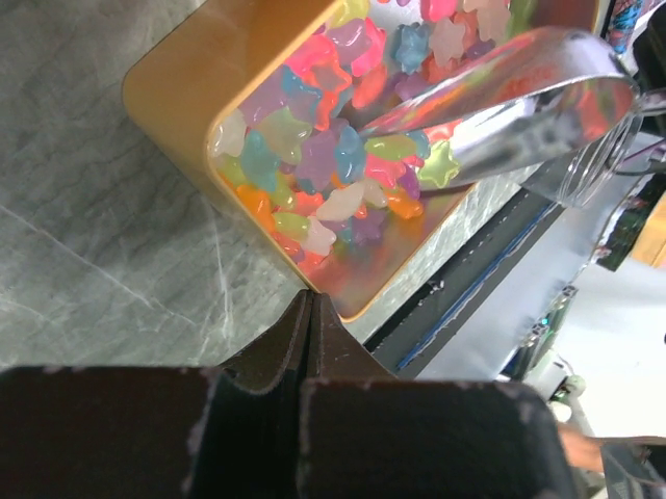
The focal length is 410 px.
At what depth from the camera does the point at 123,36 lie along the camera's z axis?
111mm

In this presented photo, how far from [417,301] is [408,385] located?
332 millimetres

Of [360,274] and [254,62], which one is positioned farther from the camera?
[360,274]

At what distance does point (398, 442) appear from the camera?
0.099 feet

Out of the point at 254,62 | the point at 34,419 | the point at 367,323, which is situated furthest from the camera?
the point at 367,323

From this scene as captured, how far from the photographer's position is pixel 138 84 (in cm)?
11.2

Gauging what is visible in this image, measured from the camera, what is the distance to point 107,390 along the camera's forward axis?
33mm

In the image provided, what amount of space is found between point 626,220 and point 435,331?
0.654 m

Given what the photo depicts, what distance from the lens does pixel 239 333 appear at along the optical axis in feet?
0.686

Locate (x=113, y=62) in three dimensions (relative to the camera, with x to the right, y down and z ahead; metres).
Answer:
(-0.061, -0.053, 0.113)

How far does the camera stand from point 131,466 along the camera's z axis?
0.095 feet

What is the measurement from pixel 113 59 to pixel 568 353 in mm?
1650

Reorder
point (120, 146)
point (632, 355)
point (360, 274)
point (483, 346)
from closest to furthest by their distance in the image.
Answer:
point (120, 146)
point (360, 274)
point (483, 346)
point (632, 355)

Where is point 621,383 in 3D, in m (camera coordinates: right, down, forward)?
(0.979, 0.442, 1.358)

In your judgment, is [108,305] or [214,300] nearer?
[108,305]

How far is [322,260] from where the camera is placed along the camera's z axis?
16.7 cm

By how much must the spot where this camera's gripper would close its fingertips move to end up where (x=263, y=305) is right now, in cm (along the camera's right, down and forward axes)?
(-2.9, 1.0, 6.1)

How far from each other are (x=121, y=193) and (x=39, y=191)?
23mm

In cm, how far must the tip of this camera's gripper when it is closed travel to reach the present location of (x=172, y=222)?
6.0

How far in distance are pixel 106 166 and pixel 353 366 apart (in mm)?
99

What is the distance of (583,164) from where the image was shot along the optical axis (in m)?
0.315

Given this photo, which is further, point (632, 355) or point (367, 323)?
point (632, 355)

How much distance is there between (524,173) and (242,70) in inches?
12.49

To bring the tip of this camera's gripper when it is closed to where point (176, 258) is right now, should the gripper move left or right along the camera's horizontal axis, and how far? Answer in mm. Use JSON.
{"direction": "left", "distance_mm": 55}

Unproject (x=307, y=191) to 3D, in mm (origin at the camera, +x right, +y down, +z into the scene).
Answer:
(-9, -23, 153)

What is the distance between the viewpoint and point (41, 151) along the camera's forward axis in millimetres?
111

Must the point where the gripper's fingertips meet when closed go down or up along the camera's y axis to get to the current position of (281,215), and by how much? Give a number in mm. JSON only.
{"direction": "up", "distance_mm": 31}
